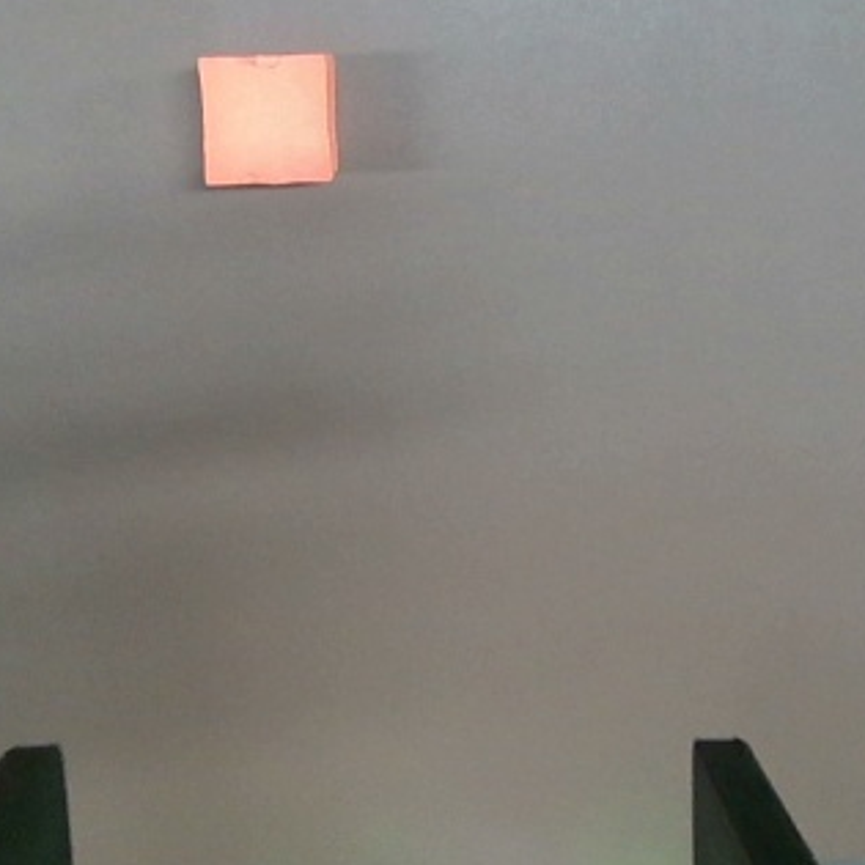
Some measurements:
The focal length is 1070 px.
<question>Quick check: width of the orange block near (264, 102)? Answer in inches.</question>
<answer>Maybe 2.5 in.</answer>
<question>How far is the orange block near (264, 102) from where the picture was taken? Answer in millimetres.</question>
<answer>About 509 mm.</answer>
